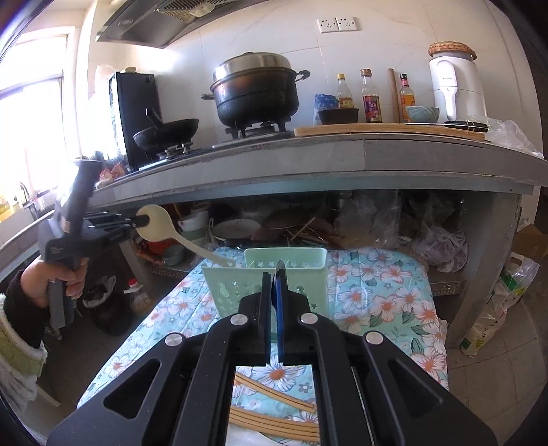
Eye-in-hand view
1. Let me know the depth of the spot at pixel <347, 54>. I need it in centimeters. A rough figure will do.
63 cm or so.
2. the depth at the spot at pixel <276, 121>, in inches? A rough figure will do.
24 in or so.
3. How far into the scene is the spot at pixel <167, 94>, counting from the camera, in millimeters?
967 mm or so.
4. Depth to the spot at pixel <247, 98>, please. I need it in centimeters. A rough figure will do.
Depth: 51 cm.
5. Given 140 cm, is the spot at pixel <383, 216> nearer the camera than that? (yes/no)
yes
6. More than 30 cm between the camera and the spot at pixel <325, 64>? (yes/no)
yes
